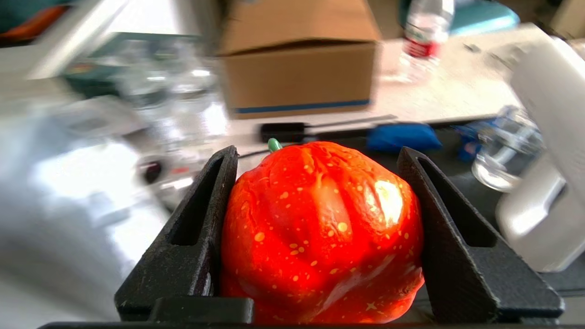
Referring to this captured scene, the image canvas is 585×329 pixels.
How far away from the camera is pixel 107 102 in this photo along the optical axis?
61.5 centimetres

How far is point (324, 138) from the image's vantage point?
0.570 metres

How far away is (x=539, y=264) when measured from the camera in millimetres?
356

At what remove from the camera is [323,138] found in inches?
22.46

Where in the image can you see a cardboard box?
(299, 59)

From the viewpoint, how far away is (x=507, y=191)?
44.0 centimetres
